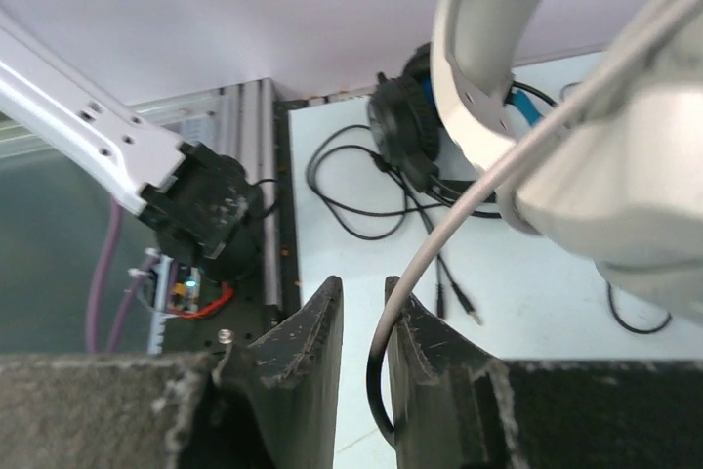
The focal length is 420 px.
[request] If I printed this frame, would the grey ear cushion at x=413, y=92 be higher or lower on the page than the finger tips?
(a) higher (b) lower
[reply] (a) higher
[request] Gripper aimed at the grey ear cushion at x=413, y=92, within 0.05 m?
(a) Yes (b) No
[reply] (b) No
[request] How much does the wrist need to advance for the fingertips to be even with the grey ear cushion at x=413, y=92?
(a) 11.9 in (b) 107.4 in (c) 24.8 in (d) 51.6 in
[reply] (a) 11.9 in
